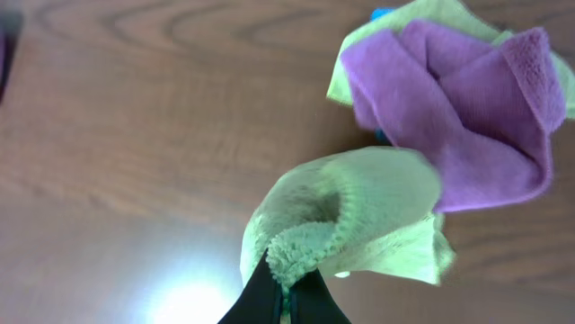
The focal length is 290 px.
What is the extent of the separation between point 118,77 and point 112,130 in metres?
0.07

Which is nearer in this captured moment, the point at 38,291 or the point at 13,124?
the point at 38,291

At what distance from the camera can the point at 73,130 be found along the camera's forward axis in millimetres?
378

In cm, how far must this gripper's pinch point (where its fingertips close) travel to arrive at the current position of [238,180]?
25.4

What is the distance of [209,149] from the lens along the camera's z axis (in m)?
0.35

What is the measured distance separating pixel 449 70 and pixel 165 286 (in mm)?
372

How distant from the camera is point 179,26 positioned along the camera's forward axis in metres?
0.38

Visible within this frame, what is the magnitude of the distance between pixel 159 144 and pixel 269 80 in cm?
15.8

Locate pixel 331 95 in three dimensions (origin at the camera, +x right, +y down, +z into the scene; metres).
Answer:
(0.055, -0.075, 0.339)

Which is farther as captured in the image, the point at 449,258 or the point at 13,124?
the point at 13,124

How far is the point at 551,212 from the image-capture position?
299 mm

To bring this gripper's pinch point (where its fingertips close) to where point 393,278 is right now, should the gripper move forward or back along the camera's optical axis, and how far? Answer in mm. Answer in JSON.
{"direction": "forward", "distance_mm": 213}

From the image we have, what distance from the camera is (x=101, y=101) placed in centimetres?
37.9

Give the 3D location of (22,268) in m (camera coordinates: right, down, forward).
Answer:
(-0.325, 0.134, 0.359)

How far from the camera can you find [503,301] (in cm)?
29.3

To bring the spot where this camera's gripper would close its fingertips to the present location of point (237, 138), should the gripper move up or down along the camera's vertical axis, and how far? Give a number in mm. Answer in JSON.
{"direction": "up", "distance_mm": 62}

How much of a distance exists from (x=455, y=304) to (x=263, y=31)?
37.7cm

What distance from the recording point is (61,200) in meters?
0.37

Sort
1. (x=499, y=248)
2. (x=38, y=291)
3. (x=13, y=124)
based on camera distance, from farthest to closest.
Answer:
(x=13, y=124)
(x=38, y=291)
(x=499, y=248)

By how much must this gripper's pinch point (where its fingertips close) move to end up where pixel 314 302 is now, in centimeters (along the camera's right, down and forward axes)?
(0.6, -0.6, -3.5)

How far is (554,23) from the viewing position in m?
0.33

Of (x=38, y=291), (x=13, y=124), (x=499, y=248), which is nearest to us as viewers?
(x=499, y=248)

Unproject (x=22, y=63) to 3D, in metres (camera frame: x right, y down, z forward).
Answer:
(-0.365, -0.135, 0.403)

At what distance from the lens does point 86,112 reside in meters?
0.38

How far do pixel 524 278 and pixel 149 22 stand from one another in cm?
53.1

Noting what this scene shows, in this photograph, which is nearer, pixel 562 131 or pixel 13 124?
pixel 562 131
